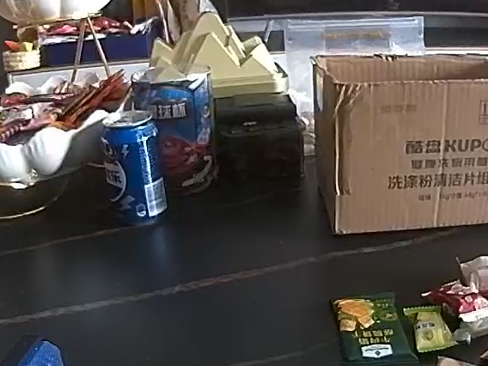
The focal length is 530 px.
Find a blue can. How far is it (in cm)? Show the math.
Position in the image: (131, 137)
Edges: (106, 171), (160, 163)
Size in pixels = √((160 - 106)² + (171 - 163)²) = 55 px
True size ≈ 5.7 cm
Distance = focal length · true size / size in pixels = 530 · 5.7 / 55 = 54.9 cm
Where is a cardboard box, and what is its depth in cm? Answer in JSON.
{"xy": [423, 142], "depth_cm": 47.1}
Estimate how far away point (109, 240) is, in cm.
52.7
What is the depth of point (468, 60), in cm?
58.6
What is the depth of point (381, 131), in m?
0.465
